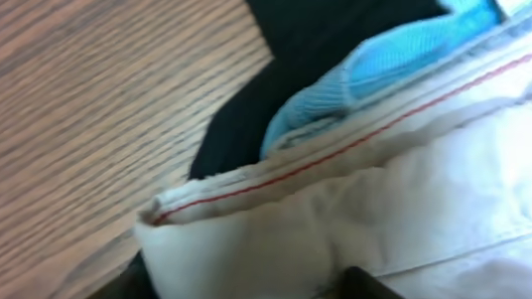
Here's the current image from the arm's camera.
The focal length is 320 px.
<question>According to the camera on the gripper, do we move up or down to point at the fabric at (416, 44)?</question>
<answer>up</answer>
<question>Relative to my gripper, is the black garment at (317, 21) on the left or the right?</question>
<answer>right</answer>
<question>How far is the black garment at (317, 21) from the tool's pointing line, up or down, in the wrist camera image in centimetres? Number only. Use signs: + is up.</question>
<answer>7.0</answer>
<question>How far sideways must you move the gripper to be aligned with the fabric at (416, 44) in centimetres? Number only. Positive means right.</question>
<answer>5.6</answer>
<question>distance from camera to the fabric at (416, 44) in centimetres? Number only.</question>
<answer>10.5</answer>
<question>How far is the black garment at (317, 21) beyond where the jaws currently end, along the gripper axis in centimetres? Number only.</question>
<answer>6.7</answer>
